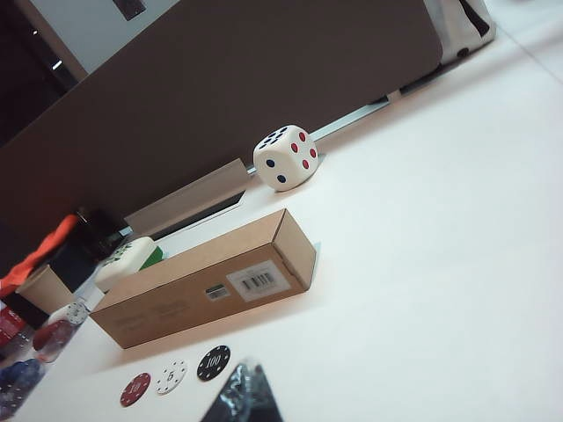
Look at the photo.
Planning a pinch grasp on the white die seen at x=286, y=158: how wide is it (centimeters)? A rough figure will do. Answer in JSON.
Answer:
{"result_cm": 11}
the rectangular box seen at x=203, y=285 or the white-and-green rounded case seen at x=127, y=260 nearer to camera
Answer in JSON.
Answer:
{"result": "rectangular box"}
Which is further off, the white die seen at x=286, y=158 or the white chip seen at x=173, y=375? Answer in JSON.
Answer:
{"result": "white die"}
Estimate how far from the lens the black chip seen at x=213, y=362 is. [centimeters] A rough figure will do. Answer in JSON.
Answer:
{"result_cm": 39}
